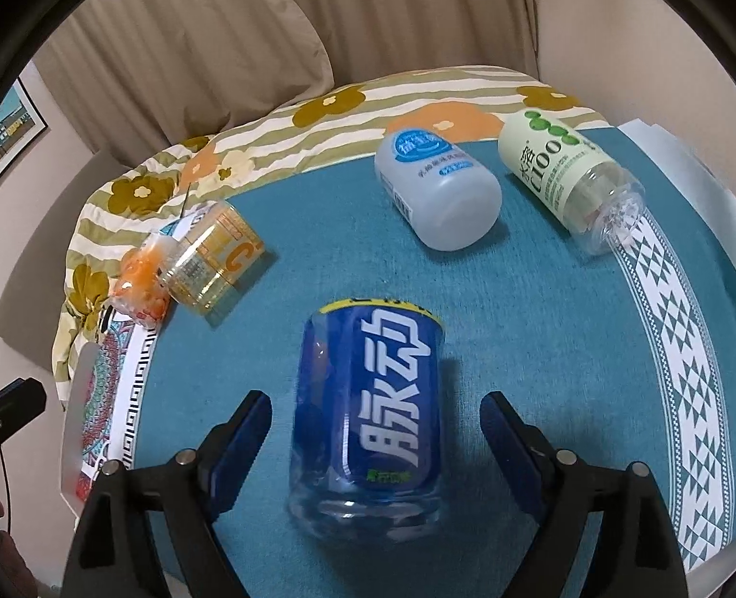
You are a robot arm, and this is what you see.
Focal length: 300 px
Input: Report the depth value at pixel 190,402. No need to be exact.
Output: 181 mm
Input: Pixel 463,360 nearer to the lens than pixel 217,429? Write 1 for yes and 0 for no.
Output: 0
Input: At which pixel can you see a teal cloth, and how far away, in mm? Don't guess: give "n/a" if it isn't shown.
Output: 540,326, 143 mm
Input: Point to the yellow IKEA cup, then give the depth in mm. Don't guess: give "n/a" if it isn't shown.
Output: n/a
